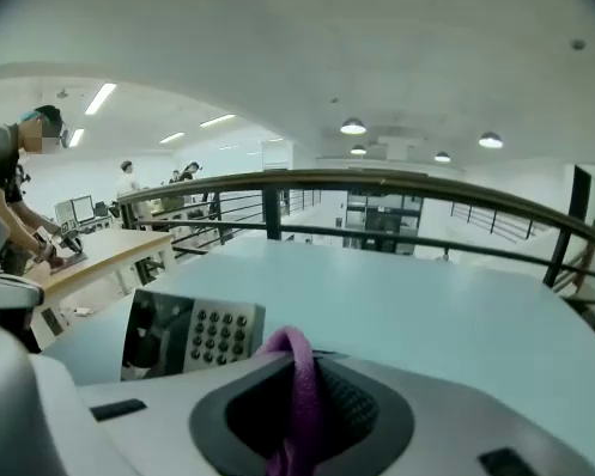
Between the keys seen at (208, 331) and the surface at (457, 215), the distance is 724 cm.
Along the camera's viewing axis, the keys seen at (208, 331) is 14 cm out.
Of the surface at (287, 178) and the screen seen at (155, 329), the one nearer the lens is the screen seen at (155, 329).
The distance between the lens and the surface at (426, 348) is 21 cm.
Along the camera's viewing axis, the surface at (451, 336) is 22 cm out.
